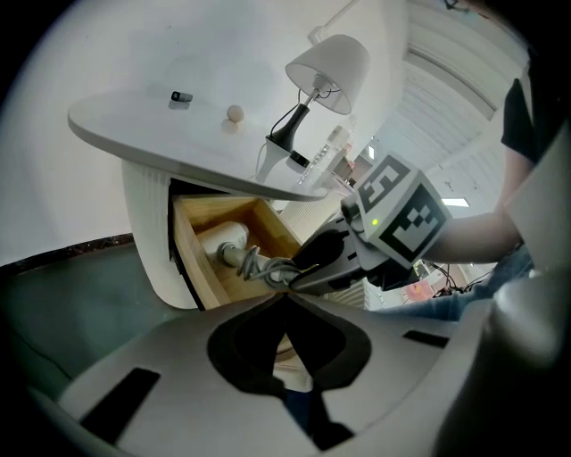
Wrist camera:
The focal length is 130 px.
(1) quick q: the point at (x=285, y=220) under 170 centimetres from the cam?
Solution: yes
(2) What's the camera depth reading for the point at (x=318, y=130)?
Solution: 90.4 centimetres
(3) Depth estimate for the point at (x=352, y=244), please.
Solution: 13.7 centimetres
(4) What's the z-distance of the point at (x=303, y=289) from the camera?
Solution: 14.5 centimetres
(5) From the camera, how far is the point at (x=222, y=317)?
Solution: 6.3 centimetres
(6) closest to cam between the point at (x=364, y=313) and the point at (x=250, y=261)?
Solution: the point at (x=364, y=313)
